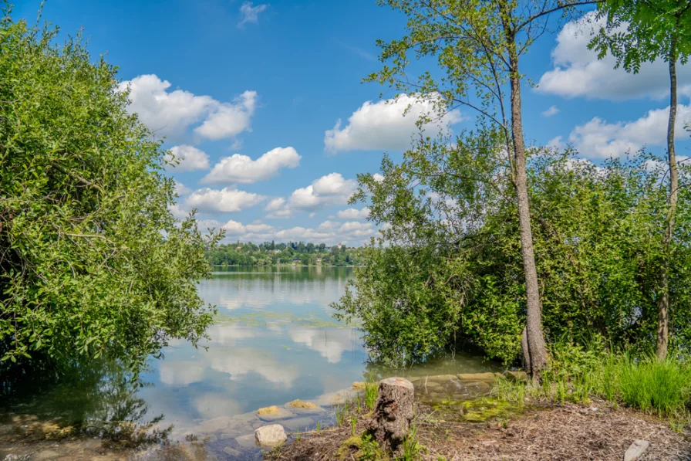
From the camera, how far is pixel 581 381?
8.70 meters

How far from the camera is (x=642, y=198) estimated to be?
1081 cm

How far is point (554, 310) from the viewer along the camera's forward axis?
11305mm

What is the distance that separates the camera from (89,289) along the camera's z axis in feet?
23.9

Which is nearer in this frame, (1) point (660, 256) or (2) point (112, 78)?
(1) point (660, 256)

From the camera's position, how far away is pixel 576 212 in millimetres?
11367

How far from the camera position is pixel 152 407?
34.9 ft

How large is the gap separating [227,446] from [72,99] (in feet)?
25.2

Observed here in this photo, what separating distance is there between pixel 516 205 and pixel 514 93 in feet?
11.3

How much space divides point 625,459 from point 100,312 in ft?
26.2

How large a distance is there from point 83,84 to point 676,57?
13752 millimetres

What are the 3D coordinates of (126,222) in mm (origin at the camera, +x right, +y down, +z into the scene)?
(-4193, -163, 8375)

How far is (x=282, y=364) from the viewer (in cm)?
1502

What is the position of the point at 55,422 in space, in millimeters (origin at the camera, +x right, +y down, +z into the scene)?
(-5979, 3954, 8992)

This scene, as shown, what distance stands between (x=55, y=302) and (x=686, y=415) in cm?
1014

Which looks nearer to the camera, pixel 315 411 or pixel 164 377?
pixel 315 411

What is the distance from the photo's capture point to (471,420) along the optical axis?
7.23m

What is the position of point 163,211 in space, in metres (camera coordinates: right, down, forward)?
(-4.34, -0.46, 10.45)

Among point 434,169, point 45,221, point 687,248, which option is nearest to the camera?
point 45,221

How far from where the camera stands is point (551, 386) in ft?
28.4

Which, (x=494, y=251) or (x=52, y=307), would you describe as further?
(x=494, y=251)

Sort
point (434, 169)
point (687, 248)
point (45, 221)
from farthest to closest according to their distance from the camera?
point (434, 169) → point (687, 248) → point (45, 221)

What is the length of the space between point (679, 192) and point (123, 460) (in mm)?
12762
